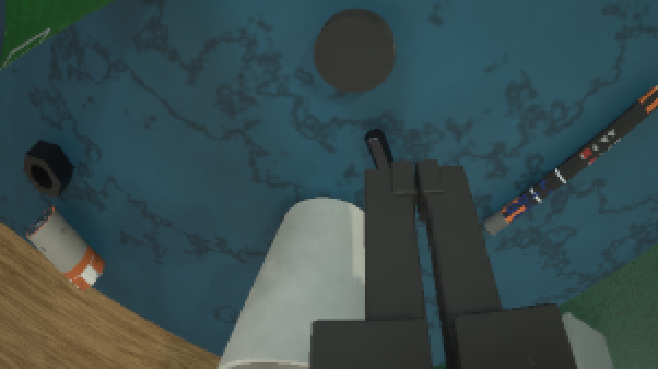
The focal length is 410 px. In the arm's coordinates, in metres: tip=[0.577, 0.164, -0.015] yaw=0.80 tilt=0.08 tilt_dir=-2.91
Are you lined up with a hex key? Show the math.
Hex key: pixel (379, 149)
Where the gripper would land: (407, 87)
Error right in the picture ≈ -0.014 m
Error up in the picture ≈ -0.027 m
Picture right, in the arm's axes = (cos(yaw), sin(yaw)) = (cos(0.80), sin(0.80)) = (0.697, 0.717)
Picture up, in the arm's axes = (-sin(yaw), cos(yaw)) = (-0.717, 0.697)
Move = error right × picture right + error up × picture up = -0.014 × (0.697, 0.717) + (-0.027) × (-0.717, 0.697) = (0.010, -0.029) m
New position = tip + move = (0.577, 0.164) + (0.010, -0.029) = (0.587, 0.135) m
Length of the move = √(0.010² + (-0.029)²) = 0.031 m
Lined up (within 0.02 m)? 0.031 ≥ 0.02, so no
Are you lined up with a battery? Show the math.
Battery: pixel (66, 250)
Where the gripper would land: (407, 87)
Error right in the picture ≈ -0.244 m
Error up in the picture ≈ -0.107 m
Picture right, in the arm's axes = (cos(yaw), sin(yaw)) = (cos(0.80), sin(0.80)) = (0.697, 0.717)
Picture up, in the arm's axes = (-sin(yaw), cos(yaw)) = (-0.717, 0.697)
Move = error right × picture right + error up × picture up = -0.244 × (0.697, 0.717) + (-0.107) × (-0.717, 0.697) = (-0.093, -0.250) m
New position = tip + move = (0.577, 0.164) + (-0.093, -0.250) = (0.484, -0.086) m
Length of the move = √((-0.093)² + (-0.250)²) = 0.267 m
Lined up (within 0.02 m)? 0.267 ≥ 0.02, so no
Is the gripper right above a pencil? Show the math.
Pencil: pixel (582, 158)
Where the gripper would land: (407, 87)
Error right in the picture ≈ 0.089 m
Error up in the picture ≈ -0.033 m
Picture right, in the arm's axes = (cos(yaw), sin(yaw)) = (cos(0.80), sin(0.80)) = (0.697, 0.717)
Picture up, in the arm's axes = (-sin(yaw), cos(yaw)) = (-0.717, 0.697)
Move = error right × picture right + error up × picture up = 0.089 × (0.697, 0.717) + (-0.033) × (-0.717, 0.697) = (0.086, 0.041) m
New position = tip + move = (0.577, 0.164) + (0.086, 0.041) = (0.663, 0.205) m
Length of the move = √(0.086² + 0.041²) = 0.095 m
Lined up (within 0.02 m)? 0.095 ≥ 0.02, so no
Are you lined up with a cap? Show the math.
Cap: pixel (355, 51)
Where the gripper would land: (407, 87)
Error right in the picture ≈ -0.022 m
Error up in the picture ≈ 0.024 m
Picture right, in the arm's axes = (cos(yaw), sin(yaw)) = (cos(0.80), sin(0.80)) = (0.697, 0.717)
Picture up, in the arm's axes = (-sin(yaw), cos(yaw)) = (-0.717, 0.697)
Move = error right × picture right + error up × picture up = -0.022 × (0.697, 0.717) + 0.024 × (-0.717, 0.697) = (-0.033, 0.001) m
New position = tip + move = (0.577, 0.164) + (-0.033, 0.001) = (0.544, 0.165) m
Length of the move = √((-0.033)² + 0.001²) = 0.033 m
Lined up (within 0.02 m)? 0.033 ≥ 0.02, so no
